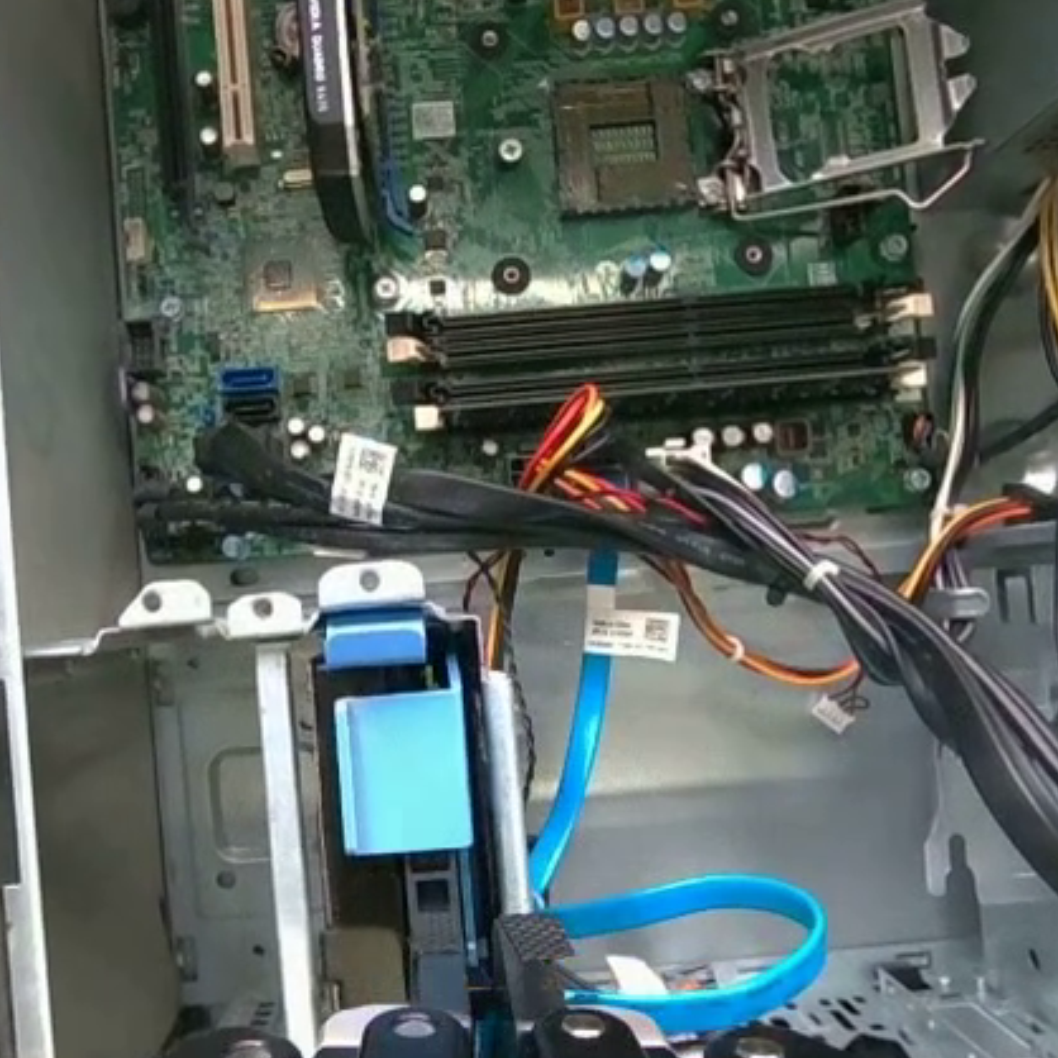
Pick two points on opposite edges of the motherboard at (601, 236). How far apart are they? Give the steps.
Physical span ~ 24.1 cm
Endpoints: (122, 236), (909, 236)
Span in pixels = 909 - 122 = 787 px
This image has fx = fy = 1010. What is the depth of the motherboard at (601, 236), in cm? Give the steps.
Distance from the camera = focal length * physical span / span in pixels = 1010 * 24.1 / 787 = 30.9 cm
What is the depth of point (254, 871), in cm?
31.8
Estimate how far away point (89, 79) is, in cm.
30.3
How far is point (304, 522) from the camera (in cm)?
24.8
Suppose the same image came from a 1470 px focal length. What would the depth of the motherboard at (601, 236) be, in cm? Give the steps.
Distance from the camera = focal length * physical span / span in pixels = 1470 * 24.1 / 787 = 45.0 cm
